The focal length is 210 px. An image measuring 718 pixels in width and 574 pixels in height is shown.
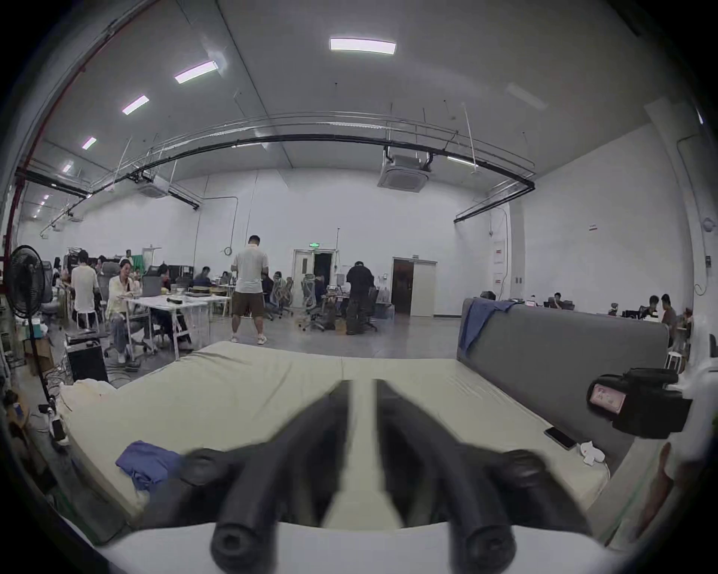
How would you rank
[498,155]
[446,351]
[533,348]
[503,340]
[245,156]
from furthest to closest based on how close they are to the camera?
1. [245,156]
2. [498,155]
3. [446,351]
4. [503,340]
5. [533,348]

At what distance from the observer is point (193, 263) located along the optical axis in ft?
22.878

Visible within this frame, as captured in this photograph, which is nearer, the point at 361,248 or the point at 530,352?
the point at 530,352

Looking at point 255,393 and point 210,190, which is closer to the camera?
point 255,393

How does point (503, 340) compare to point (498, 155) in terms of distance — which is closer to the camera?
point (503, 340)

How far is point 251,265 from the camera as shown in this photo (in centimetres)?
288.4

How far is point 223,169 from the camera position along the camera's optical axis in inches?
261.85

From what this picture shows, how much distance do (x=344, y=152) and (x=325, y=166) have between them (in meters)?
1.196

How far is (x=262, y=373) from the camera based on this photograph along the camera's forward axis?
42.98 inches

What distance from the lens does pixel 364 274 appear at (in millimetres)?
4339

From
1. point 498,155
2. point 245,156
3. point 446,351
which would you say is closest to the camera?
point 446,351

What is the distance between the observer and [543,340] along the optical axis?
0.740 meters

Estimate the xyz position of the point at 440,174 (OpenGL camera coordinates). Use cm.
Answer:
(299.1, 416.5, -677.5)

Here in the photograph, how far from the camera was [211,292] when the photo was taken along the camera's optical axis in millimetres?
4587

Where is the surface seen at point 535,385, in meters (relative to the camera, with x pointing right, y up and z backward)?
(0.849, -0.474, -0.721)

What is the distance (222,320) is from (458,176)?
8.712 m

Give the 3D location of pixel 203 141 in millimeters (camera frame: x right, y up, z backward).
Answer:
(-4908, 4594, -4436)

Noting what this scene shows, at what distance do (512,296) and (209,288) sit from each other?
9.443m

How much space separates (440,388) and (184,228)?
10360mm

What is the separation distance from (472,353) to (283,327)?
4021 millimetres

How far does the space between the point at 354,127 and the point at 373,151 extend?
1413mm

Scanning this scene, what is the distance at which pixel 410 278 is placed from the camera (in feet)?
24.746

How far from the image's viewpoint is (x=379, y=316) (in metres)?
6.510
